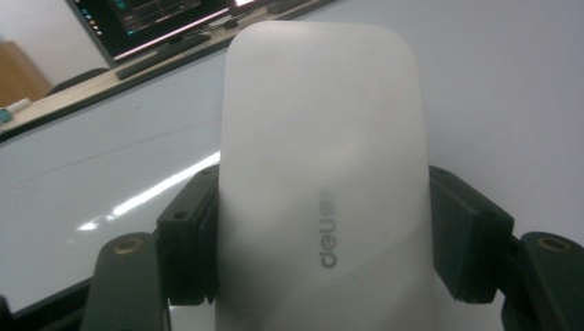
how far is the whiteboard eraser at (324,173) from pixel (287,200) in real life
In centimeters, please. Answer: About 1.3 centimeters.
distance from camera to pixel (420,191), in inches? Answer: About 3.4 inches.
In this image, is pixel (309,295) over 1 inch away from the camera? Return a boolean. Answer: True
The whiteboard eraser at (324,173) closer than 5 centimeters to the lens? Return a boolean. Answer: False
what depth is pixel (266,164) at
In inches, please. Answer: About 3.4 inches.
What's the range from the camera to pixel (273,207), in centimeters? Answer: About 8.4 centimeters.
